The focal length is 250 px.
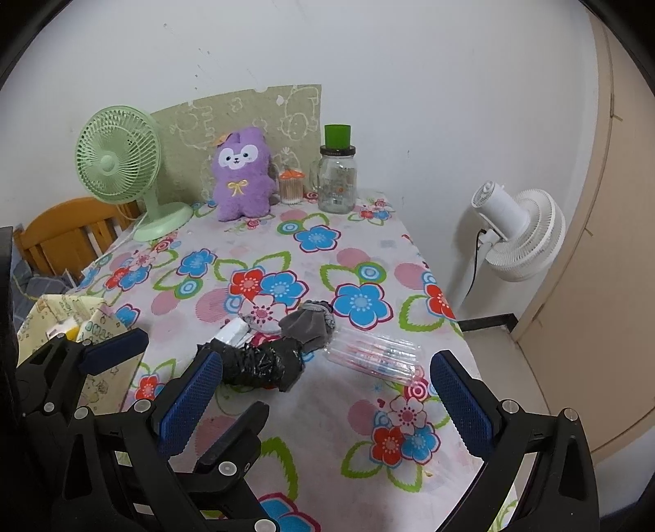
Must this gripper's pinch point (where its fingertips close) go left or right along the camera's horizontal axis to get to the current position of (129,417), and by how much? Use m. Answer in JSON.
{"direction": "left", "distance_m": 0.068}

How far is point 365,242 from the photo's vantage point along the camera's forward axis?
445 mm

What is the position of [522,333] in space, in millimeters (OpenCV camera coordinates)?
(1052, 285, 1026)

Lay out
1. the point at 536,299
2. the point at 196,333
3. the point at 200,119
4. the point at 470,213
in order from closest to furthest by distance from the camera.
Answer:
the point at 196,333 < the point at 200,119 < the point at 470,213 < the point at 536,299

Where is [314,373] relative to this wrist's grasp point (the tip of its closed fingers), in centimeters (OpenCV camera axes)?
(-1.3, 6.2, 12.6)

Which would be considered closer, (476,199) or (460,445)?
(460,445)

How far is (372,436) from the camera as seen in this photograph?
20.1cm

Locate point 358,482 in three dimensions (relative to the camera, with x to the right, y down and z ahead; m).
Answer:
(0.029, 0.176, 0.166)

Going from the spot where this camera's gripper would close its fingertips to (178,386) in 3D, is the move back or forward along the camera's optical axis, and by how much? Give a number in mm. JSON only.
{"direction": "back", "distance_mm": 50}

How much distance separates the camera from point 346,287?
0.357 m

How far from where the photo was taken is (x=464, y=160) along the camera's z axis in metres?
0.585

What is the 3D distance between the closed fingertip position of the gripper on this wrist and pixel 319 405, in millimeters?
131

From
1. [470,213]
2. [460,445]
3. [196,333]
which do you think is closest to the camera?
[460,445]

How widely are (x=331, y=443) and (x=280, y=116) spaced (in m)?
0.634

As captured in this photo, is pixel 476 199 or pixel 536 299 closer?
pixel 476 199

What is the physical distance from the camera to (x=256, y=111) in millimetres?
490

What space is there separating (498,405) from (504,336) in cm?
143.7

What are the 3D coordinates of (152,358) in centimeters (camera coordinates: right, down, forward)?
(-22.2, 10.0, 25.6)

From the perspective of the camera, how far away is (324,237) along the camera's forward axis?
0.455 m

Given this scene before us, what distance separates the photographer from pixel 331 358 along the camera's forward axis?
0.882 feet

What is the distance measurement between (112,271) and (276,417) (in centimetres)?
46.8

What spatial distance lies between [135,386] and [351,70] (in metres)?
0.715

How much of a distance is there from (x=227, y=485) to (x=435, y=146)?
74.3 centimetres

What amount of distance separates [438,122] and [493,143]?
0.202m

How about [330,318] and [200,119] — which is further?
[200,119]

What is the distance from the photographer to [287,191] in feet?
1.826

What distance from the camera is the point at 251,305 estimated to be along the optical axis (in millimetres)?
328
